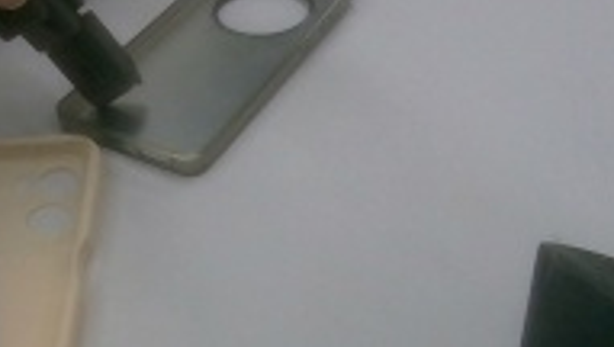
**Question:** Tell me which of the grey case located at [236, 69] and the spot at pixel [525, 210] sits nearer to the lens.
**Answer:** the spot at pixel [525, 210]

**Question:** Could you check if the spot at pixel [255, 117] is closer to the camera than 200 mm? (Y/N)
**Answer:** N

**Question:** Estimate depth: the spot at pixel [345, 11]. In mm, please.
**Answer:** 388 mm

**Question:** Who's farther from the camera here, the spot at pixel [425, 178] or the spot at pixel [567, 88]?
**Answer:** the spot at pixel [567, 88]

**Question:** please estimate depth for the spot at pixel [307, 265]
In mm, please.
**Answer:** 256 mm

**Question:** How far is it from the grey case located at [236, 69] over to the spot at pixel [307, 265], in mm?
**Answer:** 126 mm

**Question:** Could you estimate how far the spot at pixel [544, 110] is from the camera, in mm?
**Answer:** 329 mm

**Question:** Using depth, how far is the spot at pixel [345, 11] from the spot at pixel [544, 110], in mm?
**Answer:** 118 mm

